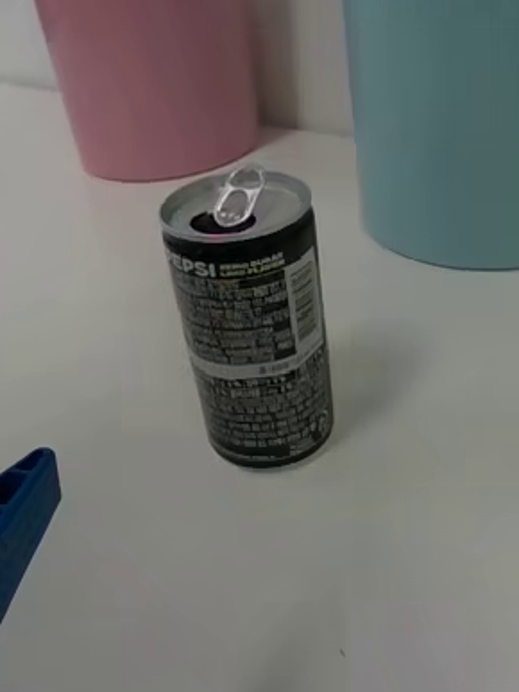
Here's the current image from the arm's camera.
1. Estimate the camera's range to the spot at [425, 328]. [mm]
338 mm
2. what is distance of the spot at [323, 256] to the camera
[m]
0.410 m
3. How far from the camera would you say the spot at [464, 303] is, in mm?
351 mm
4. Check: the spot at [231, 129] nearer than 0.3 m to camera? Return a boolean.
false
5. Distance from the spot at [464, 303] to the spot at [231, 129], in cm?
26.8 cm
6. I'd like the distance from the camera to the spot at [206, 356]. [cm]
25.1 cm
